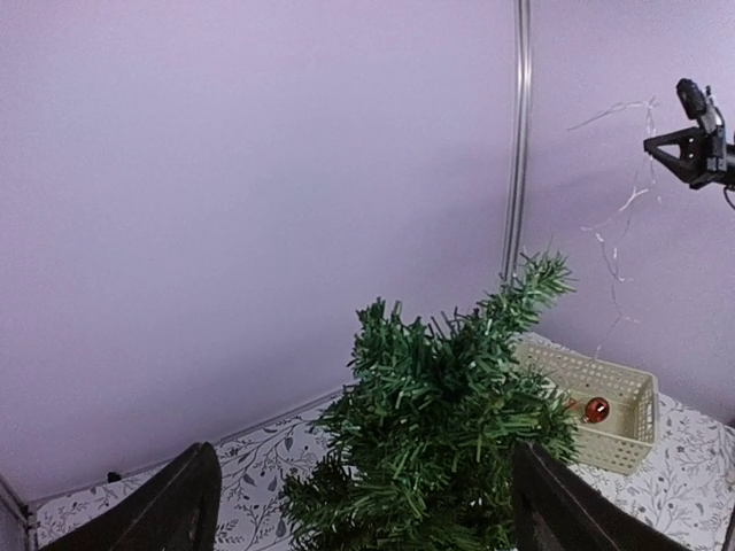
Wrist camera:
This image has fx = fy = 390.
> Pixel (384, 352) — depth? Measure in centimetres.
19.6 centimetres.
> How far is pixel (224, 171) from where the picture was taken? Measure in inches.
19.7 inches.
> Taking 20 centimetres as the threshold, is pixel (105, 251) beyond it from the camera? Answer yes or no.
Yes.
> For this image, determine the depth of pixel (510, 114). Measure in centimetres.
83.6 centimetres.
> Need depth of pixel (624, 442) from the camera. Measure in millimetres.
464 millimetres.
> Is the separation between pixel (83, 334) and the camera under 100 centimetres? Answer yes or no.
Yes.
